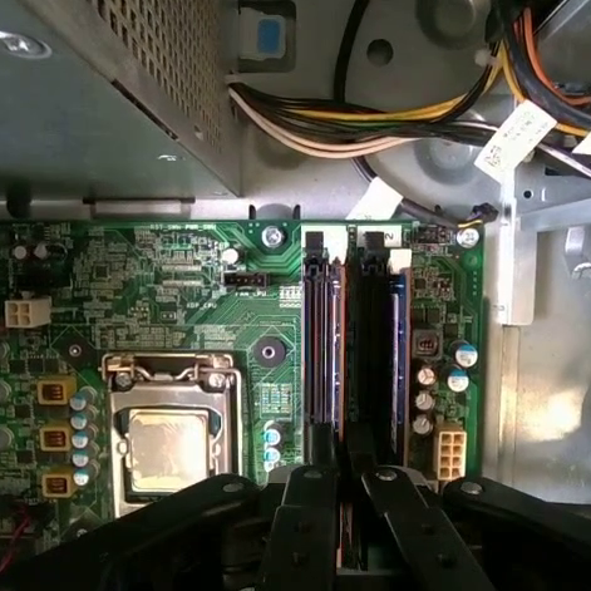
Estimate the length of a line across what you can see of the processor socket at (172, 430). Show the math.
Actual span ≈ 4.9 cm
Edge pixels: (111, 435), (239, 425)
Span in pixels = sqrt((239 - 111)^2 + (435 - 425)^2) = 128 px
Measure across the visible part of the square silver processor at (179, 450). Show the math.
Actual span ≈ 3.0 cm
Edge pixels: (130, 452), (209, 449)
Span in pixels = sqrt((209 - 130)^2 + (452 - 449)^2) = 79 px
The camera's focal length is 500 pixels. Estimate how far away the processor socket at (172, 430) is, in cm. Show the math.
Distance = focal length * actual span / span in pixels = 500 * 4.9 / 128 = 19.1 cm
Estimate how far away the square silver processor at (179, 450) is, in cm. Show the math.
Distance = focal length * actual span / span in pixels = 500 * 3.0 / 79 = 19.0 cm
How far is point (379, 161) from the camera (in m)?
0.191
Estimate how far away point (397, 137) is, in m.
0.185
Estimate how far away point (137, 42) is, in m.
0.079
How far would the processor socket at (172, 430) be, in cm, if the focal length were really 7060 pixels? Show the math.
Distance = focal length * actual span / span in pixels = 7060 * 4.9 / 128 = 270.3 cm
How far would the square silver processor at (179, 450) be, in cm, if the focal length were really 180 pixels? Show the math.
Distance = focal length * actual span / span in pixels = 180 * 3.0 / 79 = 6.8 cm
